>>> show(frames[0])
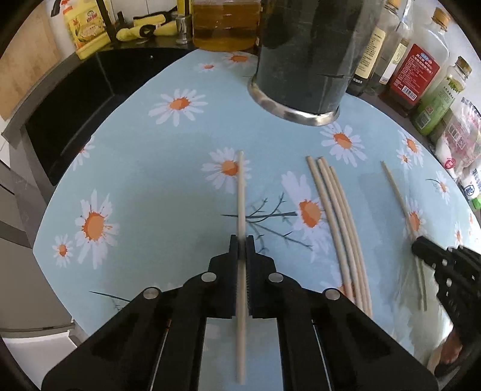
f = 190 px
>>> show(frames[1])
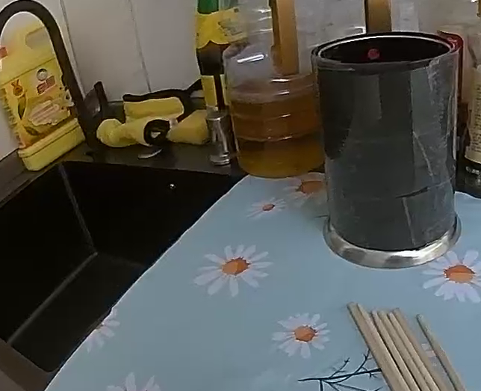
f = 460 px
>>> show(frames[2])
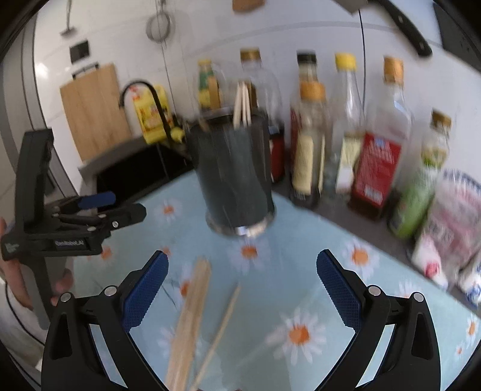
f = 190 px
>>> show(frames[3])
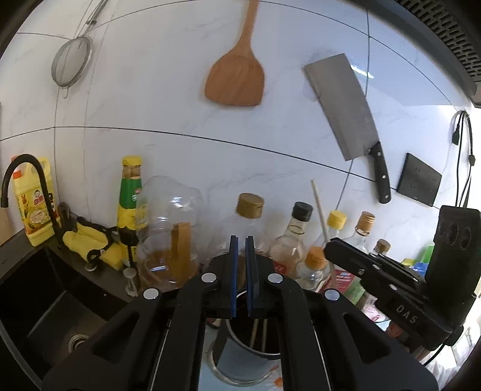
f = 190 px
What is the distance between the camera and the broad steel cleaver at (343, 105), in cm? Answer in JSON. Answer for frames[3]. {"estimate_cm": 24.9}
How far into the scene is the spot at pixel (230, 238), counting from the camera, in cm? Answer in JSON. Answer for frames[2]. {"estimate_cm": 27.5}
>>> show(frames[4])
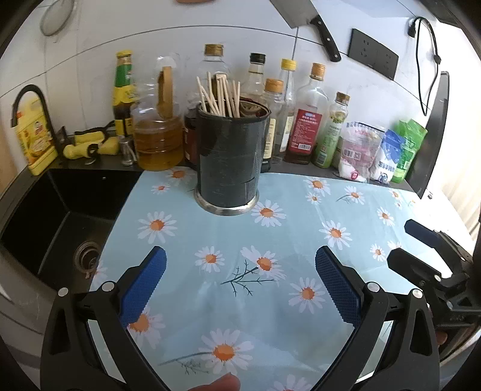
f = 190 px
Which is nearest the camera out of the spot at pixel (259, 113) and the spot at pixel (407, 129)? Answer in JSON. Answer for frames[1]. {"estimate": "spot at pixel (407, 129)"}
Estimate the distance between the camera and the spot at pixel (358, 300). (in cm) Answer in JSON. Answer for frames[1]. {"estimate_cm": 32.4}
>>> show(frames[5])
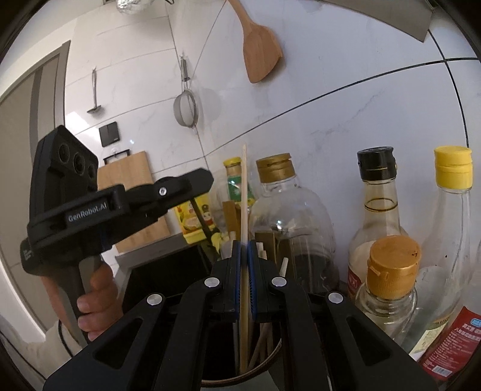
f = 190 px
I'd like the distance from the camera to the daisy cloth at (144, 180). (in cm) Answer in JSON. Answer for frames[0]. {"estimate_cm": 14.4}
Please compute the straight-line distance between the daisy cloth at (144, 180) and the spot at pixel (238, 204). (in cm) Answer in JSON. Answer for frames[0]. {"estimate_cm": 8.3}
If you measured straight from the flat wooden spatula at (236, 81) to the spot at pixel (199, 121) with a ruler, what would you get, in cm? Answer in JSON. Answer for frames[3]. {"estimate_cm": 9.3}
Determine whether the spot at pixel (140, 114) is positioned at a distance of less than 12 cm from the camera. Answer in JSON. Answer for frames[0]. {"estimate": false}
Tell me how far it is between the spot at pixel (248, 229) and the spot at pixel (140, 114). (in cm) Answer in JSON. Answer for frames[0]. {"estimate_cm": 17.1}
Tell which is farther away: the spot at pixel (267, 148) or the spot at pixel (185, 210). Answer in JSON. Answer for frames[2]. {"estimate": "spot at pixel (185, 210)"}
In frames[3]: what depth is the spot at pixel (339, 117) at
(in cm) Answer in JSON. {"estimate_cm": 26.1}
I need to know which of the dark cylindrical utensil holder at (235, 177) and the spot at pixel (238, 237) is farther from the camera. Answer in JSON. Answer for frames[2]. {"estimate": "spot at pixel (238, 237)"}
